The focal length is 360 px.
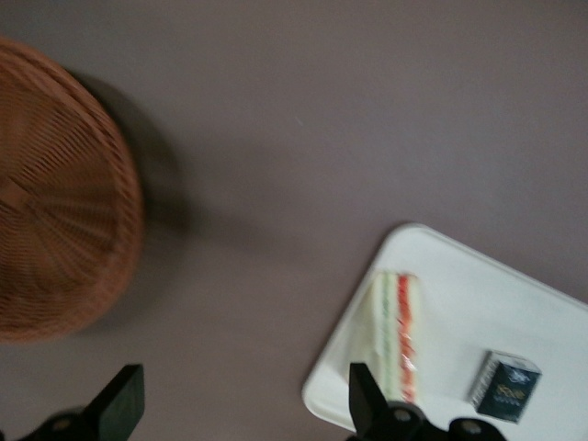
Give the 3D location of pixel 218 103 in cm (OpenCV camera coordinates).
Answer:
(-8.0, -12.4, 36.3)

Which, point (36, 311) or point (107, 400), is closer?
point (107, 400)

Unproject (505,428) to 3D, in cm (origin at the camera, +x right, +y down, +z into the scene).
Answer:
(26.0, 25.3, 44.0)

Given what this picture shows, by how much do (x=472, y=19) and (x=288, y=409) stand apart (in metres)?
0.475

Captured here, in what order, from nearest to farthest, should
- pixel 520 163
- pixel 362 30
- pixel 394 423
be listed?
pixel 394 423 < pixel 362 30 < pixel 520 163

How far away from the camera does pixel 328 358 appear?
0.419 m

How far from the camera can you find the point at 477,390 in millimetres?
421

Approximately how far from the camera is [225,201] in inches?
15.12

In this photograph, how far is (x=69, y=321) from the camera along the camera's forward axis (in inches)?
13.97

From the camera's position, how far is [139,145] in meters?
0.371

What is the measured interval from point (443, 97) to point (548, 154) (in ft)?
0.422

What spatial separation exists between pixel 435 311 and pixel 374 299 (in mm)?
74

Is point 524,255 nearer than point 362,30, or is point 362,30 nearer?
point 362,30

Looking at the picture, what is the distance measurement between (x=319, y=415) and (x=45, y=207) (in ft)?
1.279

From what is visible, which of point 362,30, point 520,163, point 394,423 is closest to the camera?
point 394,423

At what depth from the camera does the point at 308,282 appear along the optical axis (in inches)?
15.89

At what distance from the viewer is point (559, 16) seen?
13.60 inches

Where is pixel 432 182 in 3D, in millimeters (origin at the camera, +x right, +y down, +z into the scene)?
(145, -46, 379)

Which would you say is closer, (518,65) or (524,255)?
(518,65)

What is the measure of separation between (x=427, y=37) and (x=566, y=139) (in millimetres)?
181

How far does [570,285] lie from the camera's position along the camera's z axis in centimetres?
40.3

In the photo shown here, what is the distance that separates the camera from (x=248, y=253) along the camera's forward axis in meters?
0.396

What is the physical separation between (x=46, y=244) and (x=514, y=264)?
1.687 feet
